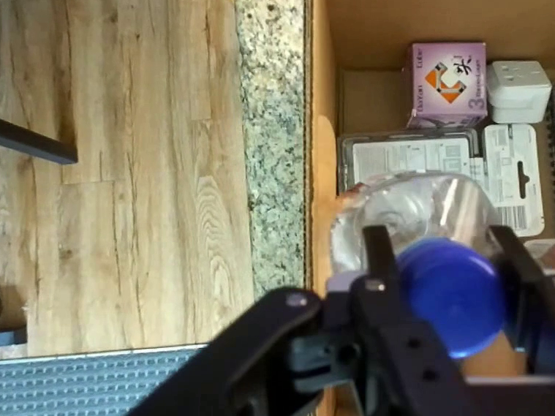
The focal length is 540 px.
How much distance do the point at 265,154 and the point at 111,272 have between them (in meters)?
1.033

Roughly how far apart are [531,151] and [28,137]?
1113 mm

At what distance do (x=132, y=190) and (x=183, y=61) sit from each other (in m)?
0.367

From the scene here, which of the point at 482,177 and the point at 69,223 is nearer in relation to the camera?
the point at 482,177

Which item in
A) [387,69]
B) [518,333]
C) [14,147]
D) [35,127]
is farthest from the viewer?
[35,127]

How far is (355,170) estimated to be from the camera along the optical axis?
0.469 metres

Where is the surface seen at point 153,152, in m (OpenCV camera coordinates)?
(-0.319, -0.145, 1.451)

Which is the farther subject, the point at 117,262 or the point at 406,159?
the point at 117,262

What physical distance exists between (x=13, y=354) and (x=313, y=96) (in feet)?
4.737

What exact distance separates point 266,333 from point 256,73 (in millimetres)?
441

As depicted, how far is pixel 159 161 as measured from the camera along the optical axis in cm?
144.6

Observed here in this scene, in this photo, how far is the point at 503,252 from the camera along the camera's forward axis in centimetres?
14.6

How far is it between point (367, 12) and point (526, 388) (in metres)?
0.351

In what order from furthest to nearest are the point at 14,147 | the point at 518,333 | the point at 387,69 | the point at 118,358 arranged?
1. the point at 118,358
2. the point at 14,147
3. the point at 387,69
4. the point at 518,333

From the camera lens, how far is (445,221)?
0.178 m

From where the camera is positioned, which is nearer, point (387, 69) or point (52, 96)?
point (387, 69)

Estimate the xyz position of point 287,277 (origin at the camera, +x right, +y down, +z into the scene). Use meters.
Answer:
(0.010, 0.065, 0.501)

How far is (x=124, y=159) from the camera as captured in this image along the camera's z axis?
146.1cm

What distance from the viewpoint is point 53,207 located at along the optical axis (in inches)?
58.01

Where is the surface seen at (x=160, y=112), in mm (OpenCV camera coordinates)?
(-302, -252, 1461)

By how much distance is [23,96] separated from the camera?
1.519 metres

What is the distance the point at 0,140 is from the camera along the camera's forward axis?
3.879 feet

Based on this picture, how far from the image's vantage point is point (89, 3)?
1.525 m
